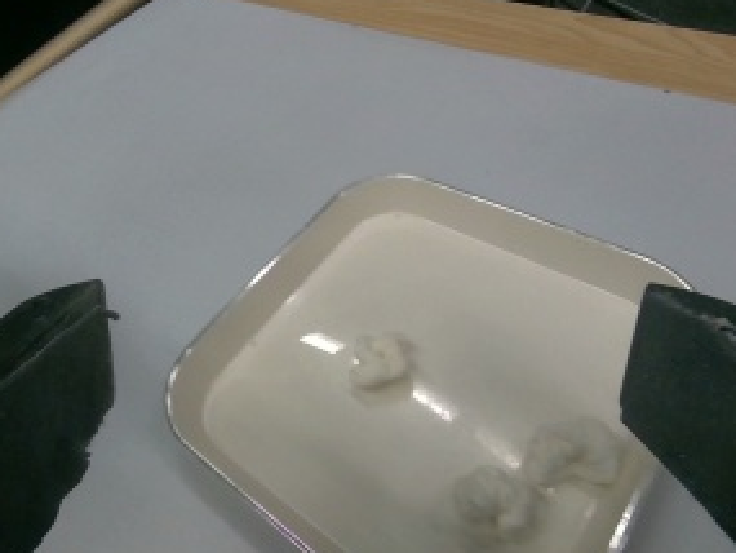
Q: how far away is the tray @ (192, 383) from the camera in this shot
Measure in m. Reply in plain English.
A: It's 0.208 m away.
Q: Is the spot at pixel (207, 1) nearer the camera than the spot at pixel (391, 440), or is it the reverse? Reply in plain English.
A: That would be the spot at pixel (391, 440).
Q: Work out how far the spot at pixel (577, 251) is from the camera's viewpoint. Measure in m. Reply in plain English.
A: It's about 0.224 m away.
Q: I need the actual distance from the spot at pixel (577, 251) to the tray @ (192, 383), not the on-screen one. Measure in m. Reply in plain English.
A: That's roughly 0.155 m.
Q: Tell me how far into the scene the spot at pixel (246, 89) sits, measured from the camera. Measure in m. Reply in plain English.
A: Looks like 0.356 m.
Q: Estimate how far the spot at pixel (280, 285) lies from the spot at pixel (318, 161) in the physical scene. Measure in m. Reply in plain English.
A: They're about 0.092 m apart.
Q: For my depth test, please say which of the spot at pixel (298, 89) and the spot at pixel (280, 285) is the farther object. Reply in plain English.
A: Probably the spot at pixel (298, 89).
